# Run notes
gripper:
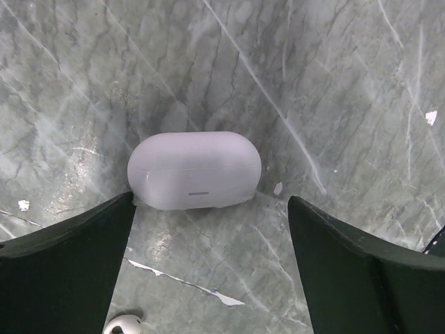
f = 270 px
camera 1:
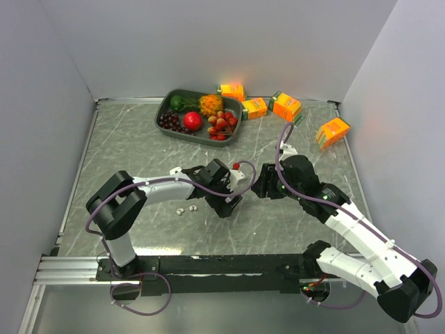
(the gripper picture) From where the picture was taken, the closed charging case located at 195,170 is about 5.1 in away.
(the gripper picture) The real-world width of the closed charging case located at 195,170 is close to 1.5 in.
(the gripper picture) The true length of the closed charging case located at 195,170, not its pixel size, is 2.7 in.
